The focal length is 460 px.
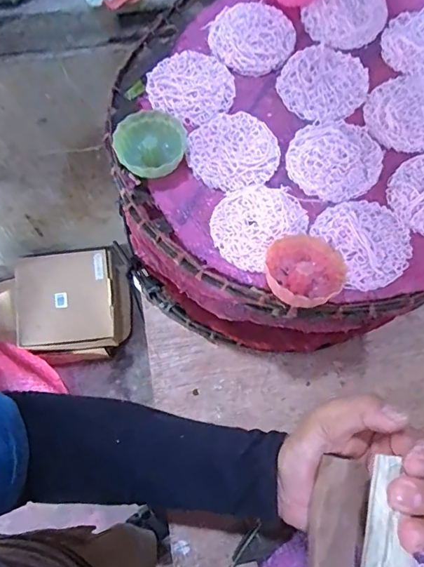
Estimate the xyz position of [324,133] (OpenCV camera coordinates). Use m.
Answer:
(0.098, -0.128, 0.425)

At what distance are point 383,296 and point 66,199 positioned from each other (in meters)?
0.916

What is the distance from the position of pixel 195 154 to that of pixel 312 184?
0.338 ft

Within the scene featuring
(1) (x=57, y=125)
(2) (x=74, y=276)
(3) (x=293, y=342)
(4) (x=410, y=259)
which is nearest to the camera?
(4) (x=410, y=259)

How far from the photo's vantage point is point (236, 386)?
0.432 metres

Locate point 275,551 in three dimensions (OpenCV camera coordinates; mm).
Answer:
(52, 220, 359)

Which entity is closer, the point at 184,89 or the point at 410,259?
the point at 410,259

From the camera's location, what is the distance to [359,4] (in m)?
0.475

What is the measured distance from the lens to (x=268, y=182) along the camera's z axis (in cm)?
41.0

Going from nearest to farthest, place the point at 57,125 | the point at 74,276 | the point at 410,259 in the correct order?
the point at 410,259
the point at 57,125
the point at 74,276

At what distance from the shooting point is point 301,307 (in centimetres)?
34.5

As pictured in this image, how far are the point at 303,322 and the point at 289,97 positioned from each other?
20.7 centimetres

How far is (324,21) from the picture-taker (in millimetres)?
471

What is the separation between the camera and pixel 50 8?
30.35 inches

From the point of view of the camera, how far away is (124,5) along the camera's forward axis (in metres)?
0.770

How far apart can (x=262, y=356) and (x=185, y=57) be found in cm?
28.6

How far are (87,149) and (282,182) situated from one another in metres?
0.692

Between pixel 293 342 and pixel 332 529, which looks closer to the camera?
pixel 332 529

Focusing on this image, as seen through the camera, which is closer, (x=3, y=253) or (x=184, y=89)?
(x=184, y=89)

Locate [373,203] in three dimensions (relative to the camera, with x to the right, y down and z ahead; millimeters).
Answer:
(134, -64, 397)

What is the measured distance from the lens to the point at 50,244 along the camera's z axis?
123.6 centimetres

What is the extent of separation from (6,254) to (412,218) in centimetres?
112.0

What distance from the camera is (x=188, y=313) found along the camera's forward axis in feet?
1.502
